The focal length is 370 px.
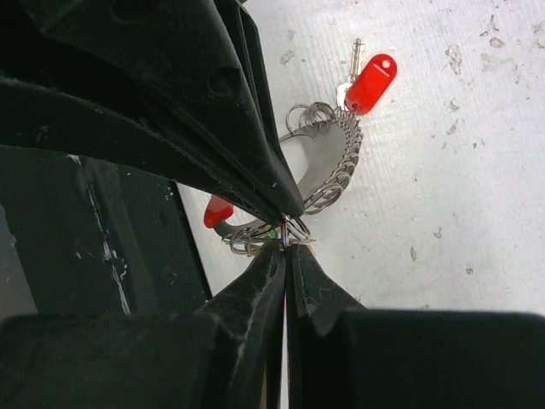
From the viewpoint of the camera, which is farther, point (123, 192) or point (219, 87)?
point (123, 192)

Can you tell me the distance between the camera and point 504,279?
269 mm

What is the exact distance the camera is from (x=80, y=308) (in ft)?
0.973

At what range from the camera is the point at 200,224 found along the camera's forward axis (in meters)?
0.286

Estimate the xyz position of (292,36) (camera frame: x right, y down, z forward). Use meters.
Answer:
(0.015, -0.125, 0.273)

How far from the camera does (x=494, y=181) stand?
26.6 cm

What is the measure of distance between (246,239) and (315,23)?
18.3 centimetres

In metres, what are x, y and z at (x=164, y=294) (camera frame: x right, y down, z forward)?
(-0.083, 0.070, 0.292)

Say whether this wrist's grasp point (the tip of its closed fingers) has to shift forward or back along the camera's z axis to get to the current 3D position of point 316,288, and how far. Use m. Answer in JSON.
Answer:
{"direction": "back", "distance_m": 0.057}

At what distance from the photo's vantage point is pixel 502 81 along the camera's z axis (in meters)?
0.262

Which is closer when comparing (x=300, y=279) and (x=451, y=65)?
(x=300, y=279)

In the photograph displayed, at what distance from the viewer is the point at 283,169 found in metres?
0.138

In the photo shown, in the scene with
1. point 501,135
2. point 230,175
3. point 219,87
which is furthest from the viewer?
point 501,135

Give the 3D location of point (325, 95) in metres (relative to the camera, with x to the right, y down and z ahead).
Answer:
(0.040, -0.081, 0.273)

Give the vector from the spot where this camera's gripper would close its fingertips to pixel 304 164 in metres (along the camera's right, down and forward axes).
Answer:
(0.019, -0.048, 0.127)

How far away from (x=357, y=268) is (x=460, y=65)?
16.9 cm

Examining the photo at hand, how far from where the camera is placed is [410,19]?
265mm

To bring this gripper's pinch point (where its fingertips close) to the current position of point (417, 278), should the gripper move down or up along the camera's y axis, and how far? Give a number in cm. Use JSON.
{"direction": "down", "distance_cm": 3.8}

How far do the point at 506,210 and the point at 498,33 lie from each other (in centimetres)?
13.0

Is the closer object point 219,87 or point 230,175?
point 219,87

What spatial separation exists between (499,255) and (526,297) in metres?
0.039

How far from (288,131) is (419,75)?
10.5 centimetres

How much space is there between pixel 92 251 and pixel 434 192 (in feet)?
0.872

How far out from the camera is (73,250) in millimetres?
295

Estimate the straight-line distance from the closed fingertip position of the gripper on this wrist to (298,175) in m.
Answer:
0.134

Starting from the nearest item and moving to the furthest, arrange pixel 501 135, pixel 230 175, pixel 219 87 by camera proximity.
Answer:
1. pixel 219 87
2. pixel 230 175
3. pixel 501 135

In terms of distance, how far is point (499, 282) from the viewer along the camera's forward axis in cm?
27.0
